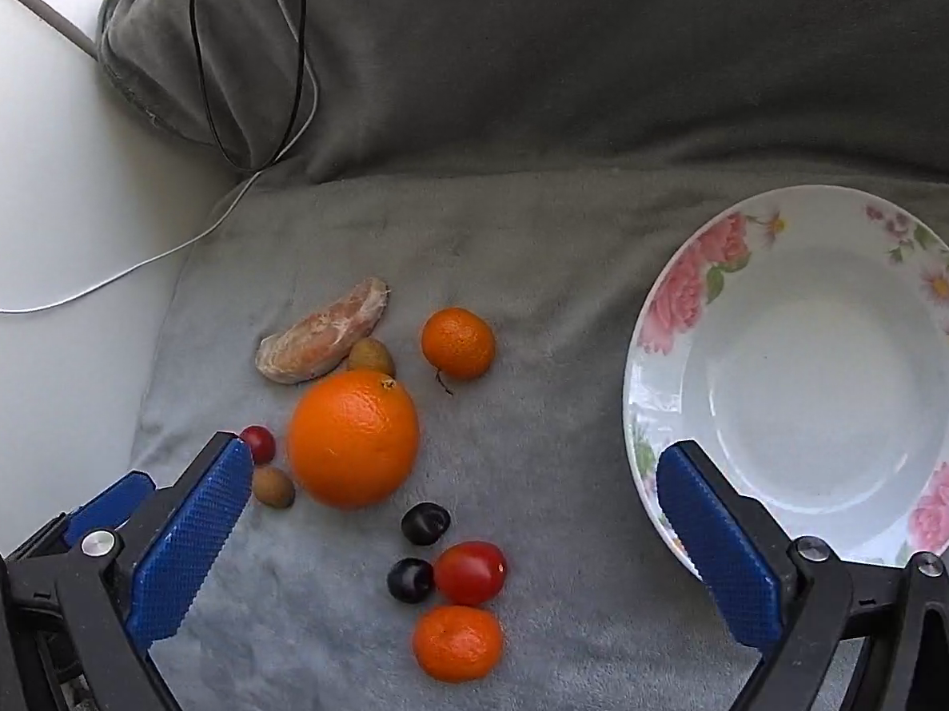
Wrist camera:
Operator: Pushing the cherry tomato near (261, 442) from its right side in the image, would it travel toward the edge or the middle of the photo?
Robot: The edge.
Operator: Nudging the cherry tomato near (261, 442) so it sits nearer the image's vertical centre line means moving it which way, right or left?
Robot: Right.
